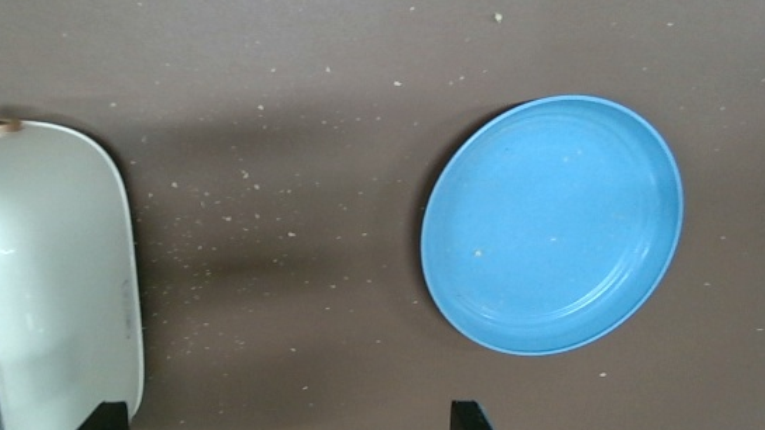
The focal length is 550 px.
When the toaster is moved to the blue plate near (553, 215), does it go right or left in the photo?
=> Right
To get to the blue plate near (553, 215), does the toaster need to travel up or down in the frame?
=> Up
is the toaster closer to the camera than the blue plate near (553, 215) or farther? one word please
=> Closer
